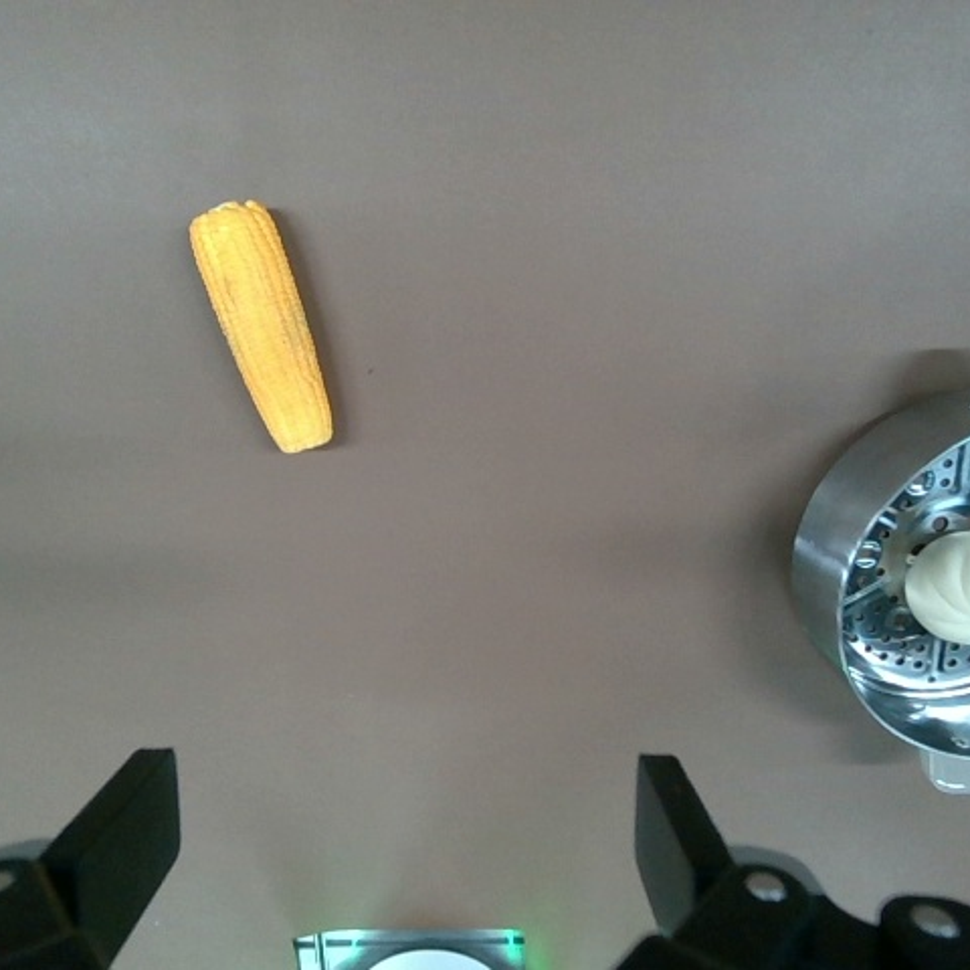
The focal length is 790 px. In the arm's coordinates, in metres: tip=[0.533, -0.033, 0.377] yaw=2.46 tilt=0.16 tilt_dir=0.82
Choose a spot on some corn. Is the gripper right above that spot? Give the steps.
Corn: pixel (239, 251)
Spot straight below the gripper: (449, 422)
Gap right in the picture ≈ -0.119 m
Gap up in the picture ≈ 0.112 m
Picture right, in the arm's axes = (cos(yaw), sin(yaw)) = (cos(2.46), sin(2.46)) = (-0.777, 0.630)
Picture up, in the arm's axes = (-sin(yaw), cos(yaw)) = (-0.630, -0.777)
Move = gap right · picture right + gap up · picture up = -0.119 · (-0.777, 0.630) + 0.112 · (-0.630, -0.777) = (0.022, -0.162) m
Target = tip + move = (0.533, -0.033) + (0.022, -0.162) = (0.555, -0.195) m
Distance to move = √(0.022² + (-0.162)²) = 0.163 m
Lined up (within 0.02 m)? 0.163 ≥ 0.02, so no
